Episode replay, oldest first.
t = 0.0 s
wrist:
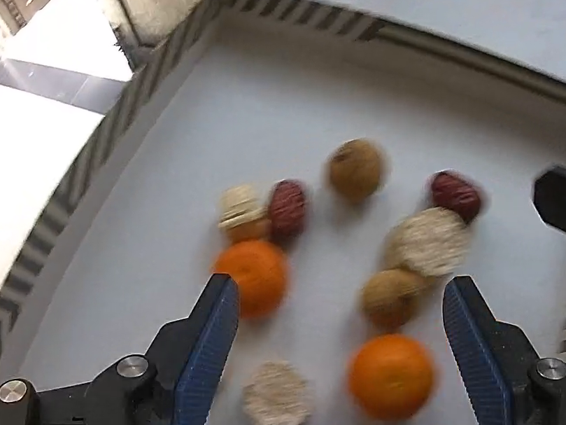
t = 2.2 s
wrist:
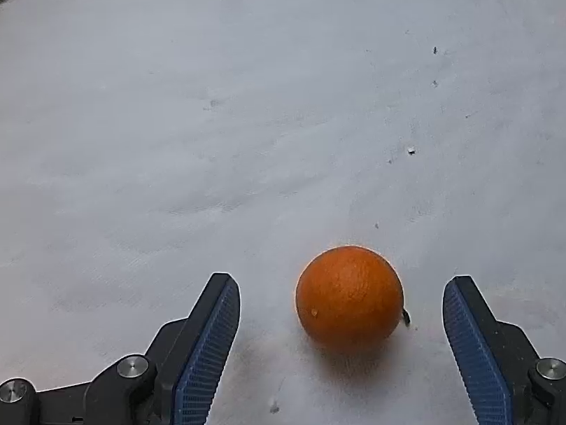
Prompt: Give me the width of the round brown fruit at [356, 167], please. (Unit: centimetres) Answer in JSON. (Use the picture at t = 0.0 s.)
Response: {"result_cm": 2.8}

